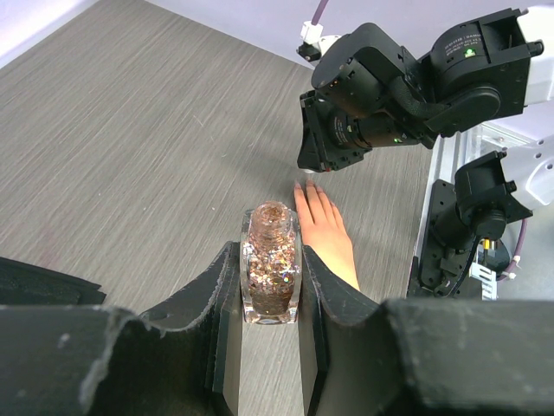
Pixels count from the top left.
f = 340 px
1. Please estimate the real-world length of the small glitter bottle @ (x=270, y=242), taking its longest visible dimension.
approximately 44 mm
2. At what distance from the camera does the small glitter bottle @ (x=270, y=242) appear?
approximately 111 mm
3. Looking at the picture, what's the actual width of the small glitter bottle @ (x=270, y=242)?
approximately 20 mm
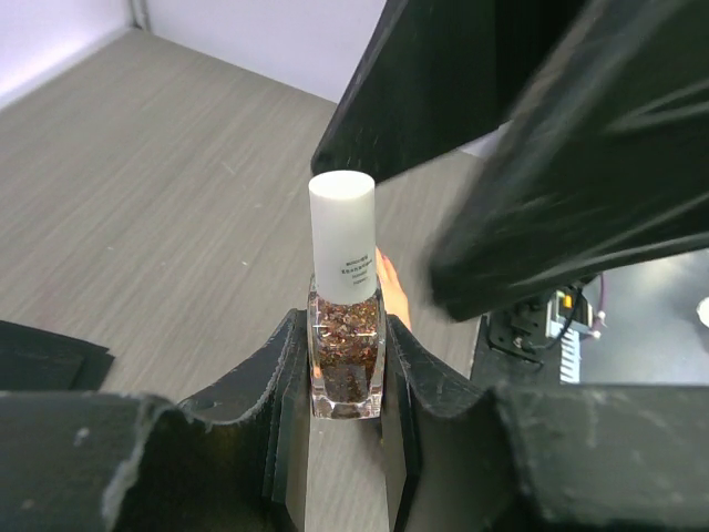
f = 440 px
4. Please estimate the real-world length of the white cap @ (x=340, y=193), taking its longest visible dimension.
approximately 33 mm
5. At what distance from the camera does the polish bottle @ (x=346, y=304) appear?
approximately 110 mm
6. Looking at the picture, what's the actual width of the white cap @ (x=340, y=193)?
approximately 14 mm
